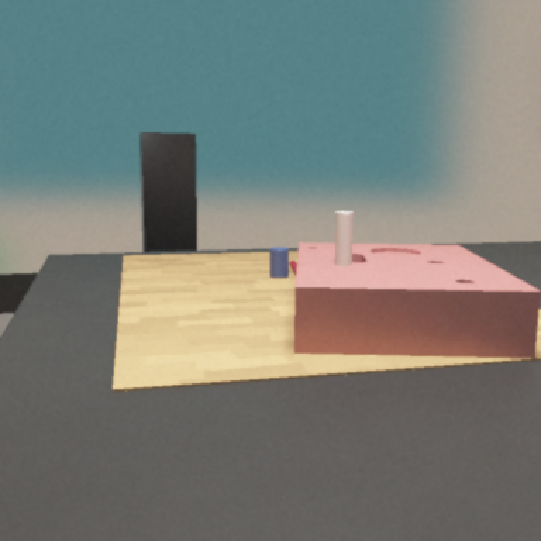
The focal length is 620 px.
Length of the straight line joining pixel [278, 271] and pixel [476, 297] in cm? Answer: 26.8 cm
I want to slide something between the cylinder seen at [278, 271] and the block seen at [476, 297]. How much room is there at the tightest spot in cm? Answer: 4.4 cm
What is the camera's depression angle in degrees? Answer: 10°
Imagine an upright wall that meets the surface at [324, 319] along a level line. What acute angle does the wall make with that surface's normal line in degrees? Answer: 90°
